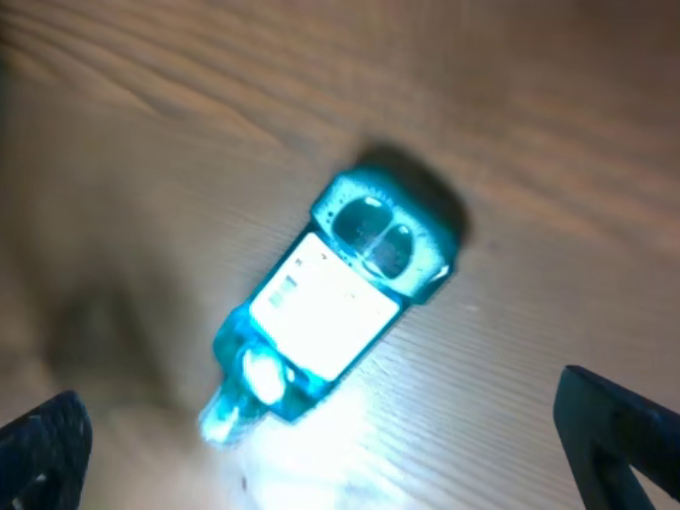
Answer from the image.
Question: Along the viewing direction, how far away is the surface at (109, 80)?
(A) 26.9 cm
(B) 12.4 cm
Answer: (A) 26.9 cm

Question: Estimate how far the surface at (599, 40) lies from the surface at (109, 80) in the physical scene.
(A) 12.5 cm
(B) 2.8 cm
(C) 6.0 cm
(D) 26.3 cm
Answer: (D) 26.3 cm

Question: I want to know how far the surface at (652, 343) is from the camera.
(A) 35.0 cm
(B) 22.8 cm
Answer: (B) 22.8 cm

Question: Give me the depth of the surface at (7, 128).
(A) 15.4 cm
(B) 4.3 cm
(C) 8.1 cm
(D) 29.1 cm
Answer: (D) 29.1 cm

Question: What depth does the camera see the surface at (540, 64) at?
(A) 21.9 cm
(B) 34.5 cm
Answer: (A) 21.9 cm

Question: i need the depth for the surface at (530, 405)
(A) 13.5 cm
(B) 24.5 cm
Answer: (B) 24.5 cm

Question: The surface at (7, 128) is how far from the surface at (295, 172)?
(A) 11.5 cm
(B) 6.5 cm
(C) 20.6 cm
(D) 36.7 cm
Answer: (C) 20.6 cm

